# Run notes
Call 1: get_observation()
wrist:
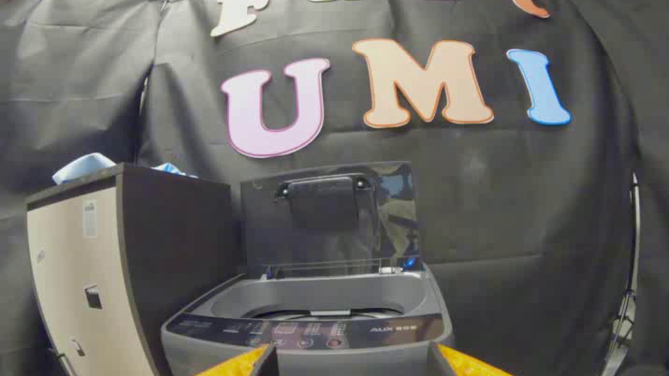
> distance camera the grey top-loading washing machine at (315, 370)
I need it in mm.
roughly 232 millimeters
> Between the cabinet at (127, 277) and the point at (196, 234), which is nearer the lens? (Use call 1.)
the cabinet at (127, 277)
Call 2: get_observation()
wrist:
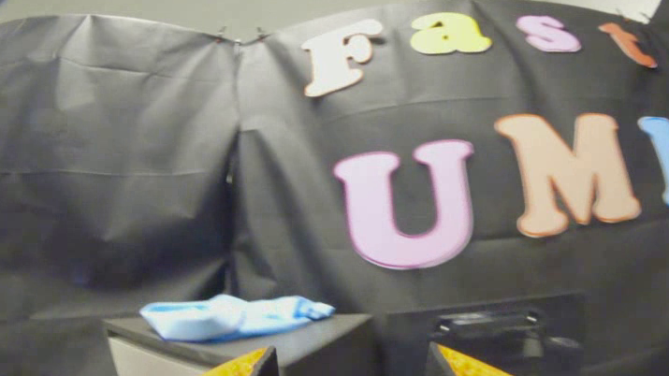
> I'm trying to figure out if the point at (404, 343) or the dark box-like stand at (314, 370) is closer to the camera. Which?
the dark box-like stand at (314, 370)
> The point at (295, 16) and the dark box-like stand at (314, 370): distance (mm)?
roughly 1304 millimeters
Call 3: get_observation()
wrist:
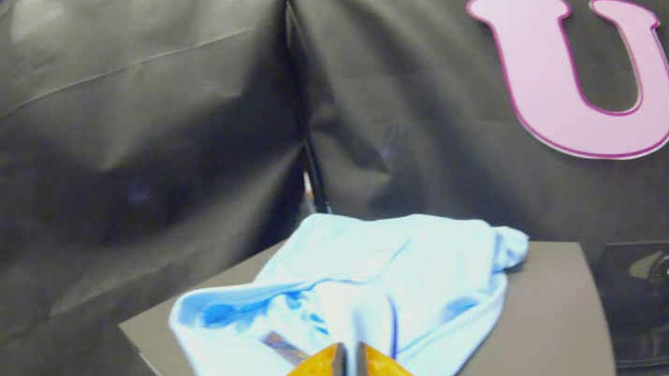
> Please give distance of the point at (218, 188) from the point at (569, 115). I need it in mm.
roughly 497 millimeters
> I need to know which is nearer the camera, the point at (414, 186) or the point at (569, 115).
the point at (569, 115)
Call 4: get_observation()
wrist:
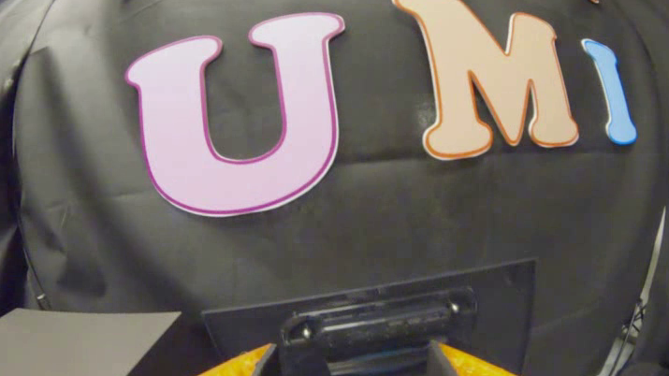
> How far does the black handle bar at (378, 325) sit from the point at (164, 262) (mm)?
roughly 311 millimeters
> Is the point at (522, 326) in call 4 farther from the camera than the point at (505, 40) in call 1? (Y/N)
N
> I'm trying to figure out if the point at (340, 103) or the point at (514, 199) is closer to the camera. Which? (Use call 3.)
the point at (514, 199)
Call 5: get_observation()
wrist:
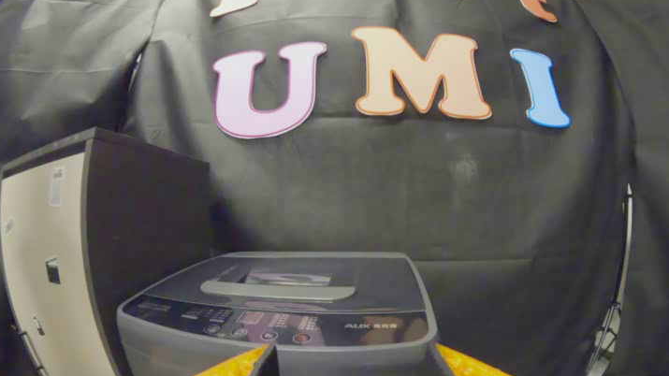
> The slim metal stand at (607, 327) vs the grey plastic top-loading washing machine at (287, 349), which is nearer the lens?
the grey plastic top-loading washing machine
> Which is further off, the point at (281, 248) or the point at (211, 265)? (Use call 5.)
the point at (281, 248)
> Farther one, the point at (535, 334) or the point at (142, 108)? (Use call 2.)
the point at (142, 108)
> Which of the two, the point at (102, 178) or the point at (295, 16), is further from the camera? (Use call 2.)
the point at (295, 16)
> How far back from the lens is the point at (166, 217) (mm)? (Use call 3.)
roughly 365 millimeters
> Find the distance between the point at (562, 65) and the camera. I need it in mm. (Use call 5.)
roughly 696 millimeters
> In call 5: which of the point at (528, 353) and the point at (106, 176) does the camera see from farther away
the point at (528, 353)
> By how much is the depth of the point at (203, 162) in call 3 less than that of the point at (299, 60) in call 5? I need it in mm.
326 millimeters
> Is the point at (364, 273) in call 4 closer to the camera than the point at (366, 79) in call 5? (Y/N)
Y
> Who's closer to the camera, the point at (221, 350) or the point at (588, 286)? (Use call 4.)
the point at (221, 350)
